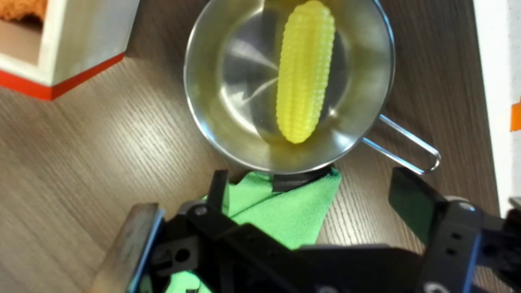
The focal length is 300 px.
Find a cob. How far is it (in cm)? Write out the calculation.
Position in the image: (305, 73)
Edge pixels: (279, 68), (329, 75)
Size in pixels = sqrt((329 - 279)^2 + (75 - 68)^2) = 50 px
Actual size: about 3.2 cm
Distance = focal length * actual size / size in pixels = 300 * 3.2 / 50 = 19.2 cm
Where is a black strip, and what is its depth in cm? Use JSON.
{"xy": [297, 182], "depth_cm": 23.9}
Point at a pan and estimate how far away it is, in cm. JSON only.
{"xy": [209, 93], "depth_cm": 20.3}
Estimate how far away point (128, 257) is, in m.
0.088
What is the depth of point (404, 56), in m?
0.222
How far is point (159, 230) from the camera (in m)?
0.104
